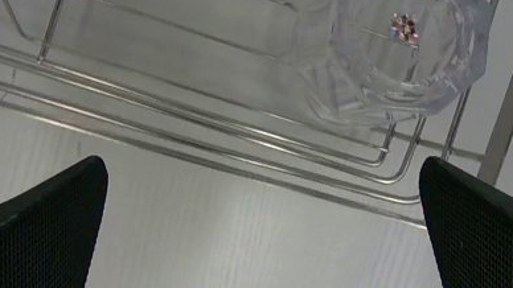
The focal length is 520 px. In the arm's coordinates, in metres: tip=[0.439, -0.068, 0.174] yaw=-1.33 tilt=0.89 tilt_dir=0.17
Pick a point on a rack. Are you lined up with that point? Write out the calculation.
Rack: pixel (150, 48)
Where the gripper would land if lowered vertically: (240, 145)
Gap right in the image: about -0.052 m
Gap up in the image: about 0.057 m
Image right, in the arm's axes = (cos(yaw), sin(yaw)) = (cos(-1.33), sin(-1.33)) = (0.238, -0.971)
Image up, in the arm's axes = (-sin(yaw), cos(yaw)) = (0.971, 0.238)
Move = gap right * image right + gap up * image up = -0.052 * (0.238, -0.971) + 0.057 * (0.971, 0.238) = (0.043, 0.064) m
New position = tip + move = (0.439, -0.068) + (0.043, 0.064) = (0.482, -0.004) m
Length of the move = sqrt(0.043^2 + 0.064^2) = 0.077 m
Lined up (within 0.02 m)? 0.077 >= 0.02, so no
